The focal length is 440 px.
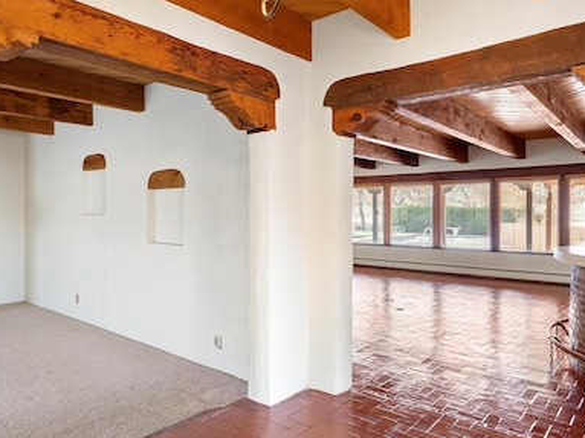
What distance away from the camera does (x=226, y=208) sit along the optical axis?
3949 millimetres

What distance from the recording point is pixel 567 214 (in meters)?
8.28

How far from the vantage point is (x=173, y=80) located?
8.96 ft

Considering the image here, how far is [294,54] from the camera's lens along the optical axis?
337 cm

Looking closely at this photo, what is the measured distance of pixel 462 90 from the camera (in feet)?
9.10

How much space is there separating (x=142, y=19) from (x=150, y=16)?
0.06 meters

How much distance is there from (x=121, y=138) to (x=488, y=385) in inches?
177

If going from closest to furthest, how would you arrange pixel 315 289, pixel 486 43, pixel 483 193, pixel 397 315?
pixel 486 43, pixel 315 289, pixel 397 315, pixel 483 193

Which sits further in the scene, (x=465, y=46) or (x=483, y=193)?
(x=483, y=193)

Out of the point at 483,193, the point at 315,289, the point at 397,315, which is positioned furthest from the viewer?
the point at 483,193

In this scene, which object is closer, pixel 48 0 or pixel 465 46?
pixel 48 0

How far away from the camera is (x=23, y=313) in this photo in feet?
20.4

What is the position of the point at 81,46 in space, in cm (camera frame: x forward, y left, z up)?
(214, 101, 83)

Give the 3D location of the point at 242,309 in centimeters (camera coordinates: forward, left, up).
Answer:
(387, 43, -78)

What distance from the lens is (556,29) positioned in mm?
2360

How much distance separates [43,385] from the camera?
3.71 meters

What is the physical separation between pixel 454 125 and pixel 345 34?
8.57 ft

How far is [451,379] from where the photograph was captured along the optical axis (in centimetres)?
370

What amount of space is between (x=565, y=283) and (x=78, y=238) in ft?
26.8

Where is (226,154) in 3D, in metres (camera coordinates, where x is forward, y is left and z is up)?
(3.93, 0.58, 0.57)

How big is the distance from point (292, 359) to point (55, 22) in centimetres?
265

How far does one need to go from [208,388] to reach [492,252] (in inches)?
286

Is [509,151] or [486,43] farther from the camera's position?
[509,151]
